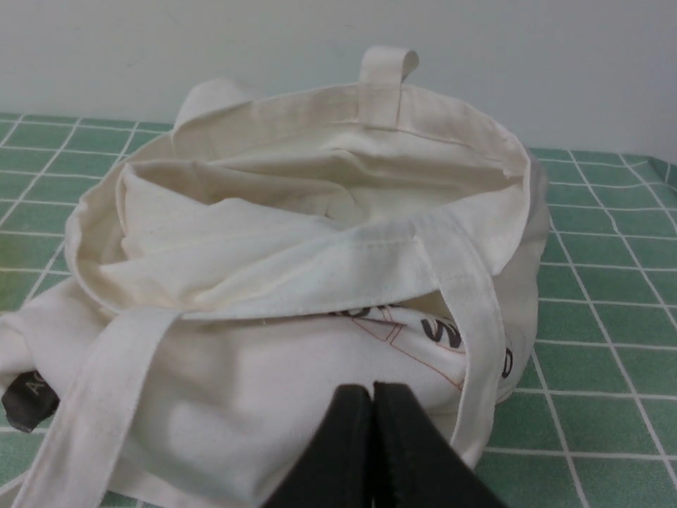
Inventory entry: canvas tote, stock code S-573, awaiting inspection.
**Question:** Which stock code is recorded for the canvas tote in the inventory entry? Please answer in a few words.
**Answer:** S-573

**Question:** For this image, determine the depth of the spot at [479, 357]. Reply in plain English.
**Answer:** The depth at the spot at [479, 357] is 8.8 in.

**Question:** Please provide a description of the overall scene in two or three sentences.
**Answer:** A crumpled, off-white fabric bag with long straps lies on a green surface marked with a grid of pale lines. A plain, light-coloured wall stands behind it, and the dark tips of a gripper appear at the bottom edge of the view.

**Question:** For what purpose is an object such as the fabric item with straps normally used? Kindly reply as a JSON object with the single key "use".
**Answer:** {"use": "carrying items such as groceries or personal belongings"}

**Question:** Which one is more in the foreground, the spot at [635, 393] or the spot at [20, 29]? Reply in plain English.
**Answer:** Between the spot at [20, 29] and the spot at [635, 393], the nearer to the camera turns out to be the spot at [635, 393].

**Question:** How far back from the lens is the bag near [283, 267]? Reply in plain English.
**Answer:** Looking through the camera, the bag near [283, 267] is about 9.5 in away.

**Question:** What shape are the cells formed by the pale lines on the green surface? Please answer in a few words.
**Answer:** Four-sided, like squares or rectangles

